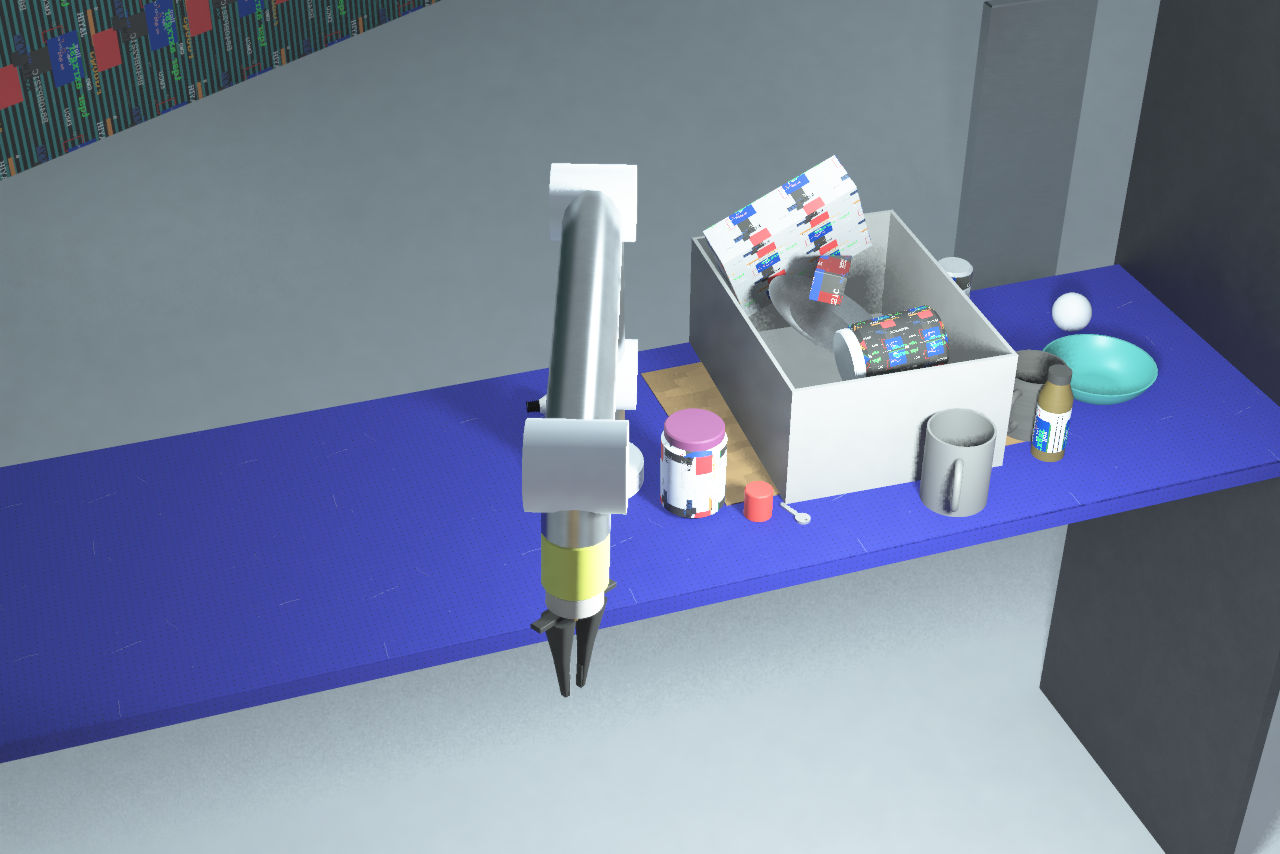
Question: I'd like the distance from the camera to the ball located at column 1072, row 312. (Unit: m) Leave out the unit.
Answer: 2.60

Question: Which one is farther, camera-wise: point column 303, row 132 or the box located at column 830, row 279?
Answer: point column 303, row 132

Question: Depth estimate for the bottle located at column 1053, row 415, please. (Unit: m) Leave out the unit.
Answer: 2.33

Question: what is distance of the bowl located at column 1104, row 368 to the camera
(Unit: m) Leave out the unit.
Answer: 2.54

